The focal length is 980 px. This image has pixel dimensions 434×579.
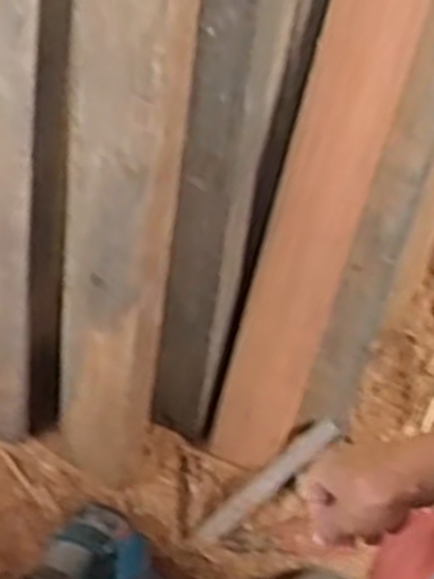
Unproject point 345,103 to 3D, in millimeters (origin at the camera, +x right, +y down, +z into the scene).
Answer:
(159, -233, 1244)

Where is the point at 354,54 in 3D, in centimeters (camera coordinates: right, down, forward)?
(16.8, -28.8, 121.8)

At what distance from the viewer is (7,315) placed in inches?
52.83

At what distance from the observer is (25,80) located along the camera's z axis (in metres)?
1.101

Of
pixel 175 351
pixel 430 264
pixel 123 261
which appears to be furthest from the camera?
pixel 430 264

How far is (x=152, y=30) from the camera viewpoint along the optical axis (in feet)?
3.196

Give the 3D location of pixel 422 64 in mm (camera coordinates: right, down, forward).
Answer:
(249, -275, 1220)

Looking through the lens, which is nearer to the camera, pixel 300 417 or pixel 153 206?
pixel 153 206

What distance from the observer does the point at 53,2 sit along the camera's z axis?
1053 mm

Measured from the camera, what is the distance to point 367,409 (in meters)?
1.548

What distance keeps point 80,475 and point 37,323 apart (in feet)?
0.976

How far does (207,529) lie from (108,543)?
0.618 ft

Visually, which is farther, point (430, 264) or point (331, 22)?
point (430, 264)

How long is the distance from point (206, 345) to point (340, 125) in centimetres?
36.0

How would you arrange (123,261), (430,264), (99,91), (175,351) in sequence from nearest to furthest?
(99,91), (123,261), (175,351), (430,264)

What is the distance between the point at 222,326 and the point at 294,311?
0.341 feet

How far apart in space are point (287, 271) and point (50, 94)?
421 millimetres

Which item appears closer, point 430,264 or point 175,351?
point 175,351

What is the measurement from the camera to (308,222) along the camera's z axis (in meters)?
1.333

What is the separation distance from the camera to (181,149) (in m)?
1.133

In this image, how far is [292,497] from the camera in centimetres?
147.4

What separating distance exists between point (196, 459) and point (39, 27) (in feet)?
2.406

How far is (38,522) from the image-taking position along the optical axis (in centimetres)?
147.7
